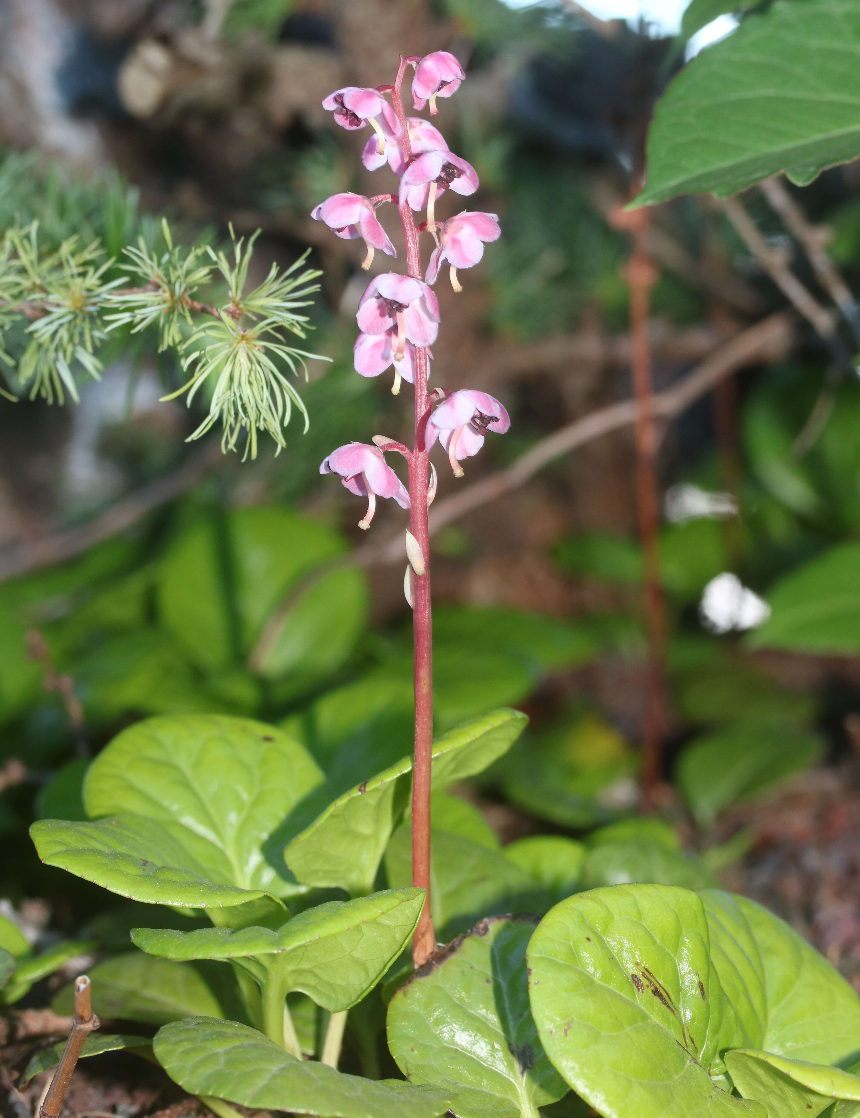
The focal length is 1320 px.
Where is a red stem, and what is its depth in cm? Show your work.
Pixel: (418, 588)
Opposite edges: (405, 65), (425, 957)
Apparent span = √((425 − 405)² + (957 − 65)²) = 892 px
Actual span ≈ 20.0 cm
Distance from the camera = focal length × actual span / apparent span = 1320 × 20.0 / 892 = 29.6 cm
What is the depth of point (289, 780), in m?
0.357
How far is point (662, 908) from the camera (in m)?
0.301
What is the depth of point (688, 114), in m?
0.363
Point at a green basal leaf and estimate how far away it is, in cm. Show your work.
Pixel: (309, 947)
Opposite edges: (137, 945), (409, 936)
Apparent span = √((409 − 137)² + (945 − 936)²) = 272 px
Actual span ≈ 6.0 cm
Distance from the camera = focal length × actual span / apparent span = 1320 × 6.0 / 272 = 29.1 cm
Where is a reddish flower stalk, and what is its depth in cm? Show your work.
Pixel: (406, 347)
Opposite edges: (406, 58), (420, 964)
Apparent span = √((420 − 406)² + (964 − 58)²) = 906 px
Actual span ≈ 19.9 cm
Distance from the camera = focal length × actual span / apparent span = 1320 × 19.9 / 906 = 29.0 cm
